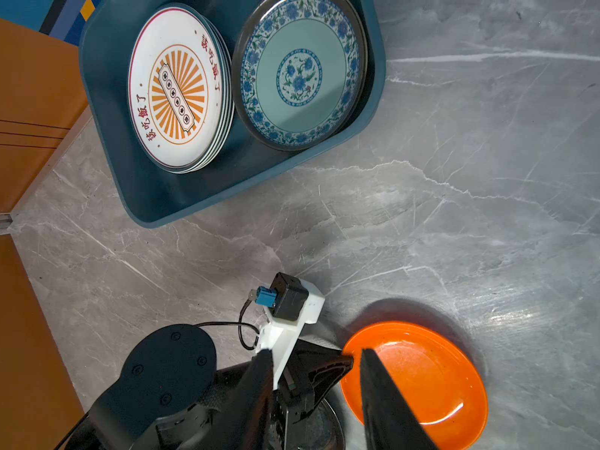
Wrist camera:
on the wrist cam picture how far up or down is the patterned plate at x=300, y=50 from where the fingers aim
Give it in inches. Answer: 4.5 up
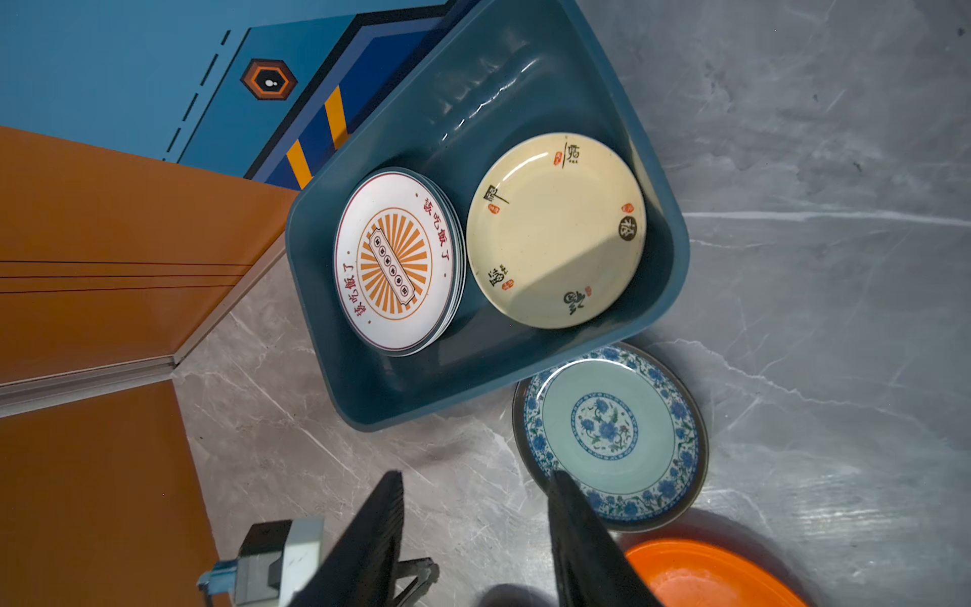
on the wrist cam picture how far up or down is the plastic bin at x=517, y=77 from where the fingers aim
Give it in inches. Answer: 4.4 up
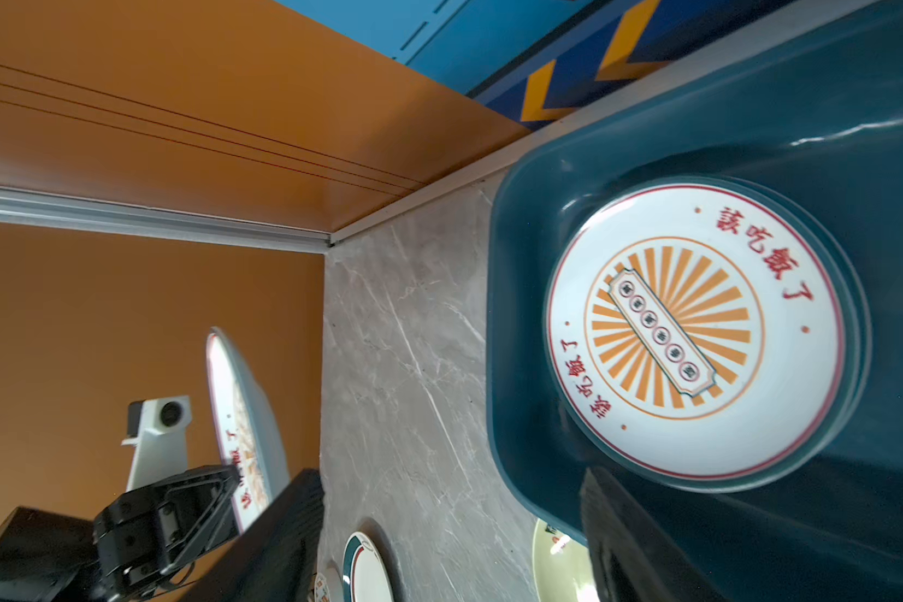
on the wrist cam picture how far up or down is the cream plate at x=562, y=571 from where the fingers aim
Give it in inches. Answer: 10.5 down
